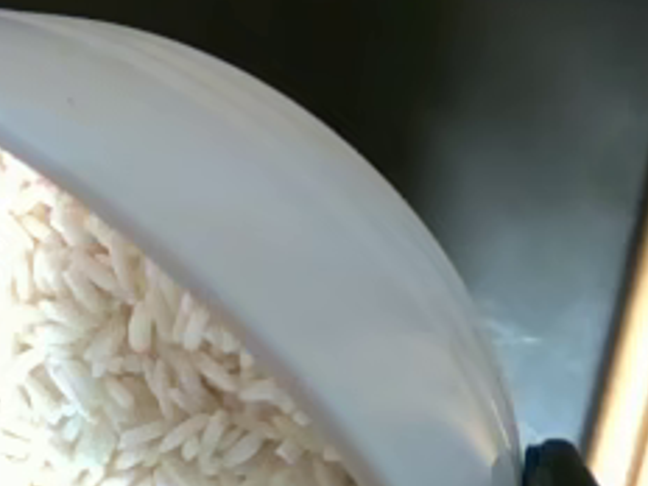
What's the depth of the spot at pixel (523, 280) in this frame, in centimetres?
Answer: It's about 14.3 cm away.
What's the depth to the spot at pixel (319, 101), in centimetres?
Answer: Depth: 13.7 cm.
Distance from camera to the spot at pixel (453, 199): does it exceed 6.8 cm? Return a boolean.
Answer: true
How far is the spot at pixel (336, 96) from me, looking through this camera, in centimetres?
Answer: I'd estimate 13.7 cm.
